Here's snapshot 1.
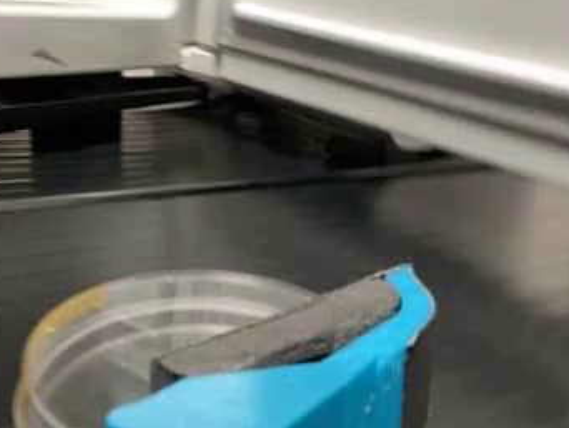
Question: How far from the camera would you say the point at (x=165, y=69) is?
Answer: 515 millimetres

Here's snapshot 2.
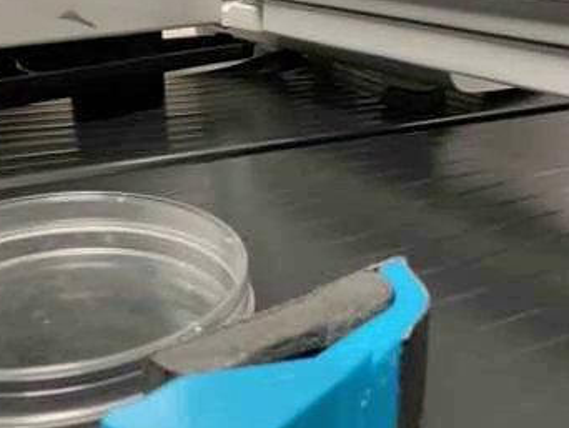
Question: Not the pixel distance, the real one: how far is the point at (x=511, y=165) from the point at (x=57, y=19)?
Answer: 232 millimetres

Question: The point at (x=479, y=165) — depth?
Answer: 341 millimetres

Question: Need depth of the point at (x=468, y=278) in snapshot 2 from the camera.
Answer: 237 millimetres

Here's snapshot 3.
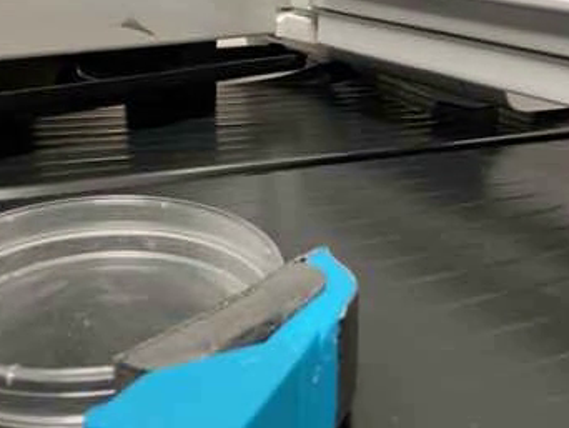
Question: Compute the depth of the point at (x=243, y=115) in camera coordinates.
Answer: 423 millimetres

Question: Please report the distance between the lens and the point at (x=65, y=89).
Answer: 342 millimetres

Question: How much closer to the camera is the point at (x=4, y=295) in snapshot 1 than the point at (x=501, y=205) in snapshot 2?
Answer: 43 millimetres

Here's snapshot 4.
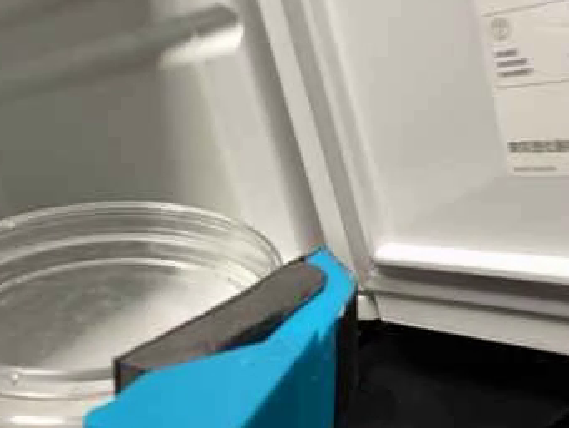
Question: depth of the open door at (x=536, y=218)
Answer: 325 millimetres

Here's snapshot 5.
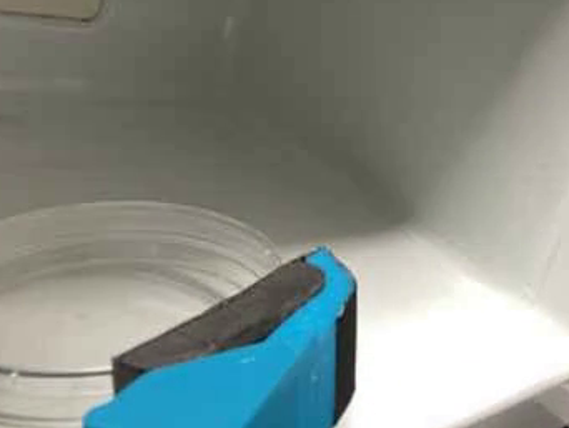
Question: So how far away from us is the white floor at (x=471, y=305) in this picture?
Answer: 317 millimetres

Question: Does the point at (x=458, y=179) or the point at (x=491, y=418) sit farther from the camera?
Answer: the point at (x=458, y=179)

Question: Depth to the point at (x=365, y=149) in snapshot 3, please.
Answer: 375 millimetres

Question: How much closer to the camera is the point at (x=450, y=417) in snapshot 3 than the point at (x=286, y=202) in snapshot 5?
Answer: 197 millimetres

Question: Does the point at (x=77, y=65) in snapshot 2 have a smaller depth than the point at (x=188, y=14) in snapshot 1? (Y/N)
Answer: Y

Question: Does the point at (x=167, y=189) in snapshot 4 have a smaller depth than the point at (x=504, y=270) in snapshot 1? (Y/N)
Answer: N

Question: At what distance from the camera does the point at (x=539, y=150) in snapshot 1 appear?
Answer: 339 millimetres

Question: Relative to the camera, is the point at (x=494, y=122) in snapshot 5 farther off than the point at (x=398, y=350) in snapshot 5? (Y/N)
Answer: Y

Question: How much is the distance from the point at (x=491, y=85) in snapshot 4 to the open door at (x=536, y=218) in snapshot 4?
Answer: 62 millimetres

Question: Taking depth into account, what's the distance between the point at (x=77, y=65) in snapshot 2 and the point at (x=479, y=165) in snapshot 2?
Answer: 210 millimetres

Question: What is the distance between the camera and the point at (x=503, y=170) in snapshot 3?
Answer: 353 millimetres

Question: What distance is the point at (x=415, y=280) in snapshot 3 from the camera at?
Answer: 243 millimetres

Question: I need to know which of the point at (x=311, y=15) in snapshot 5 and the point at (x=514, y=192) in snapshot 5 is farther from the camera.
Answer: the point at (x=311, y=15) in snapshot 5

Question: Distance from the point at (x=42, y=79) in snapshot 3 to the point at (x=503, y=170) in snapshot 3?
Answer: 220 millimetres

